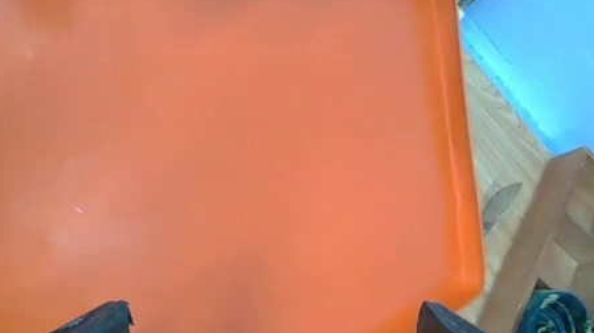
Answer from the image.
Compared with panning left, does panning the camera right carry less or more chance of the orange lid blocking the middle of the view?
Less.

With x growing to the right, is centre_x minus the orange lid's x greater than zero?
Yes.

